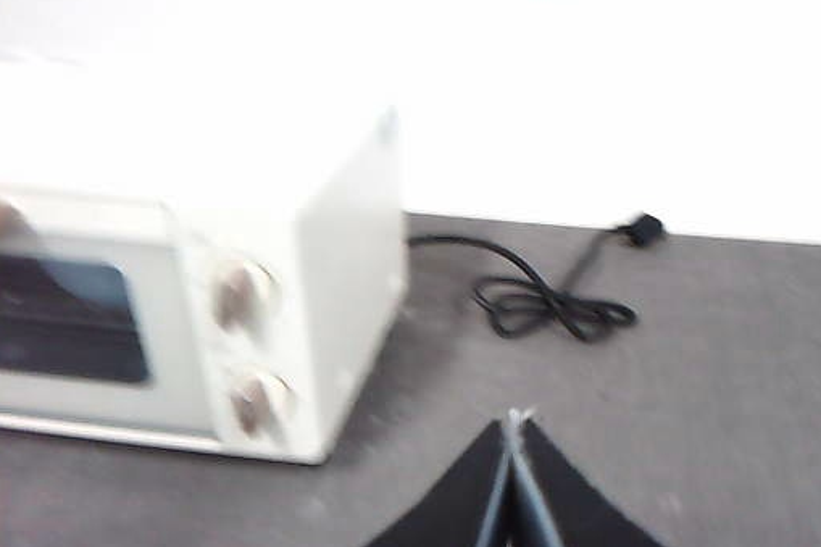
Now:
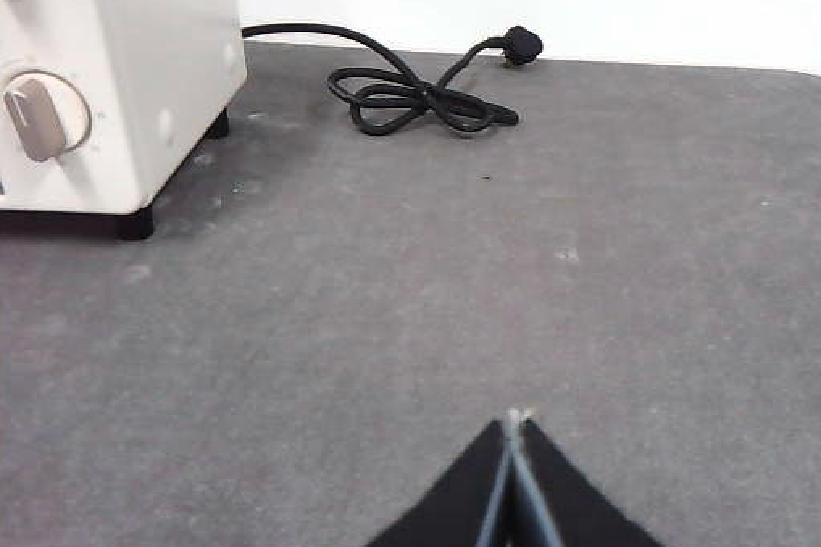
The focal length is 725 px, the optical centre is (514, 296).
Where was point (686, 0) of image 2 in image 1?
[805, 191]
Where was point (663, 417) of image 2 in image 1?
out of view
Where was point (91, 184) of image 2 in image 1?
[287, 444]
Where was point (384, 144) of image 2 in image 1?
[515, 350]
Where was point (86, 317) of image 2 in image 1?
out of view
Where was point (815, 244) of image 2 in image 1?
out of view
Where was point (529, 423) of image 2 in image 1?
on the gripper
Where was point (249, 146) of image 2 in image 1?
[402, 351]
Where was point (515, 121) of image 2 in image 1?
[632, 322]
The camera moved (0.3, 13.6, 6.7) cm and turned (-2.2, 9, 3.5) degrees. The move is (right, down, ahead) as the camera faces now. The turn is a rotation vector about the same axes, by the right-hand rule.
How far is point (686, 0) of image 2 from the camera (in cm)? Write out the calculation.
Same point in image 1: (805, 191)
Lens distortion: small
Without the rotation = (805, 191) rotated by (2.2, -9, -3.5) degrees = (674, 155)
Parallax in y = 155 − 0 = 155 px
Pixels from centre = 155 − 296 = -141 px
Depth = (focal length × move down − pixels from centre × move ahead) / parallax = (725 × 13.6 − (-141) × 6.7) / 155 = (9860 − (-944.7)) / 155 = 10804.7 / 155 = 69.7 cm
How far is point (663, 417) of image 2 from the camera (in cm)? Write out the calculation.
Same point in image 1: out of view, so can't triangulate
Depth by eye ≈ 31.1 cm
